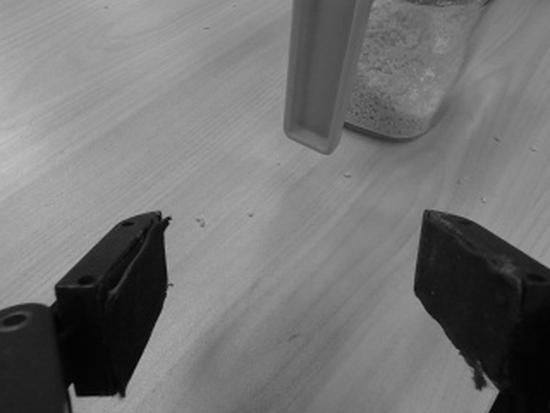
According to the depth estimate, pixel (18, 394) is 48 mm from the camera.
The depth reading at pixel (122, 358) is 71 mm.
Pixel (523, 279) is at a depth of 66 mm.
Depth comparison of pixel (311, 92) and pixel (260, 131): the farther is pixel (260, 131).
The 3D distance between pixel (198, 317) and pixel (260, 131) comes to 93 mm.
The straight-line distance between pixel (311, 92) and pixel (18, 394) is 114 mm.
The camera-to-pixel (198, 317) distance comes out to 132 mm.
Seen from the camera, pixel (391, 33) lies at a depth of 136 mm.
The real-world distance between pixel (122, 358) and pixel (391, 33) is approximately 133 mm.
